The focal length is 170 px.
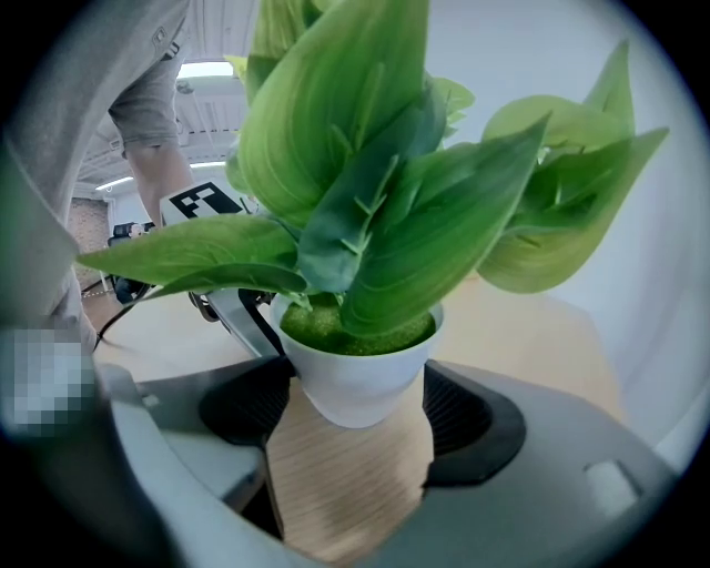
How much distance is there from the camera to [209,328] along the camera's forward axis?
0.199 meters

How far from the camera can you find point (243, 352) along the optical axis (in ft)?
0.558

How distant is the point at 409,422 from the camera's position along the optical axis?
4.21 inches

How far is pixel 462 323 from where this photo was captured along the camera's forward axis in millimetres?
230

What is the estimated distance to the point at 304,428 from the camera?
10.2 centimetres

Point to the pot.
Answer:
[355,383]

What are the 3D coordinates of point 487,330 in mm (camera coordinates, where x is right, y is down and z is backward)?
(196, 73, -210)

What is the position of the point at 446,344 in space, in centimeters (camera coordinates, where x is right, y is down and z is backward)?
(11.2, 8.0, -18.9)

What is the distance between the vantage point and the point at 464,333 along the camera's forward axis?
0.208 meters

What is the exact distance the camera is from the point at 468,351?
0.175 metres

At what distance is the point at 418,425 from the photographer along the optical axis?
0.103 metres
